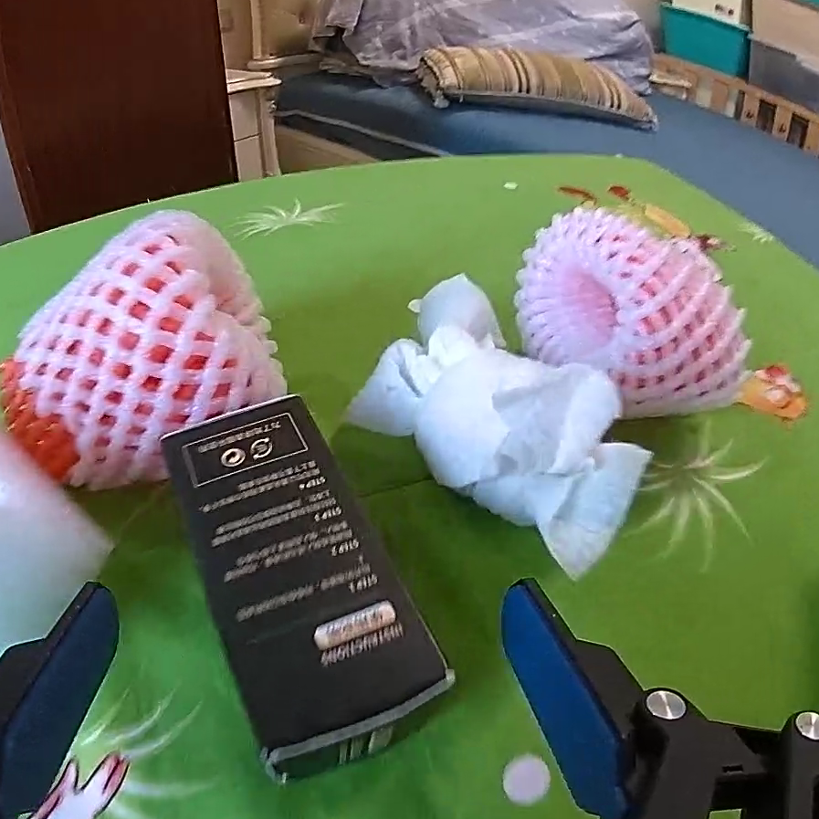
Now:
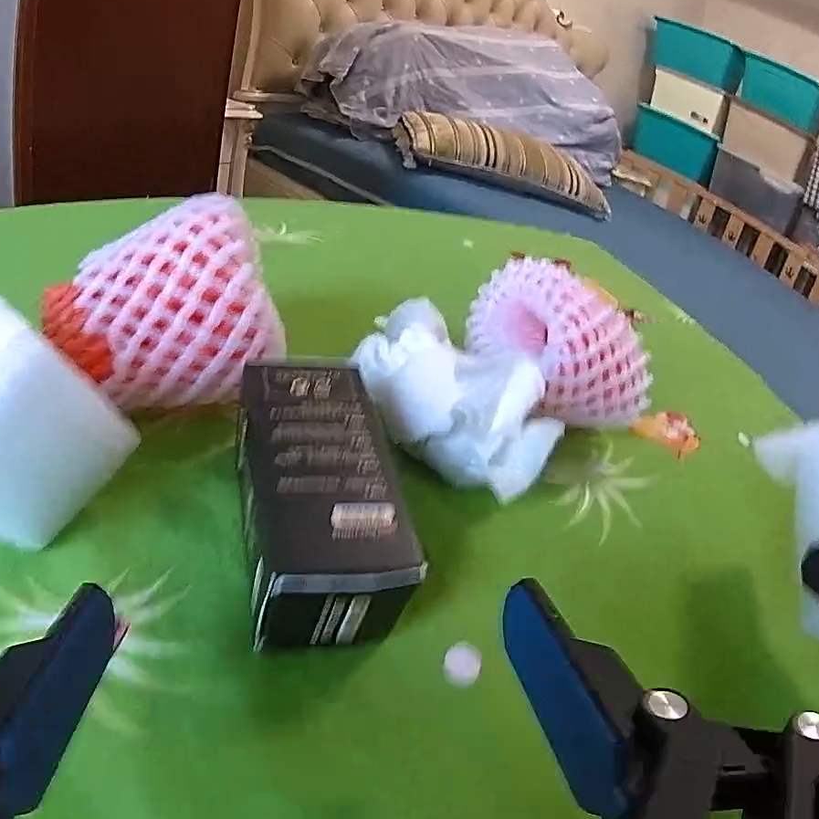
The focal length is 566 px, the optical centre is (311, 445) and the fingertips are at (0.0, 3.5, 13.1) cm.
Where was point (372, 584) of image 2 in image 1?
[393, 716]
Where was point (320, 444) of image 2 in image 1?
[277, 535]
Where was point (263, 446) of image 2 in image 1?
[211, 556]
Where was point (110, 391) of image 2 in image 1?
[81, 478]
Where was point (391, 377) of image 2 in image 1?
[420, 404]
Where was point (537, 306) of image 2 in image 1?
[598, 272]
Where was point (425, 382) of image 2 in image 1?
[461, 410]
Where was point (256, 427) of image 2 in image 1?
[197, 531]
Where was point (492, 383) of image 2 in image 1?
[546, 409]
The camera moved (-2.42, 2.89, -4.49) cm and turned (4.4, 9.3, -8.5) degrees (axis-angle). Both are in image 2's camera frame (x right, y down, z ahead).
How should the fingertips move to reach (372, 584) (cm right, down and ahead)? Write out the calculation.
Match in image 1: (393, 716)
Lens distortion: too large to triangulate
Estimated depth ≈ 13.6 cm
Right of the camera = (x - centre x) · depth / focal length = (372 - 311) · 13.6 / 566 = 1.5 cm
Down from the camera = (y - centre y) · depth / focal length = (584 - 445) · 13.6 / 566 = 3.3 cm
Offset = (right, down, depth) - fingertips = (1.5, 3.3, 13.6) - (0.0, 3.5, 13.1) = (1.5, -0.2, 0.5) cm
Would closing now pinch that exact spot? maybe
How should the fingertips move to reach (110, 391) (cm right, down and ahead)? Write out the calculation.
Match in image 1: (81, 478)
Lens distortion: small
Corrected for the turn = (81, 478) rotated by (-4.4, -9.3, 8.5) degrees = (-42, 482)
Disparity in x = -42 - 110 = -152 px
Pixels from centre = -42 - 311 = -353 px
Depth = (focal length · move right - pixels from centre · move ahead) / disparity = (566 · (-2.42) - (-353) · (-4.49)) / (-152) = (-1369.72 - 1584.97) / (-152) = -2954.69 / (-152) = 19.4 cm
Right of the camera ≈ -7.2 cm
Down from the camera ≈ -1.9 cm
Offset = (right, down, depth) - fingertips = (-7.2, -1.9, 19.4) - (0.0, 3.5, 13.1) = (-7.2, -5.4, 6.3) cm
Would closing now pinch that exact spot? no
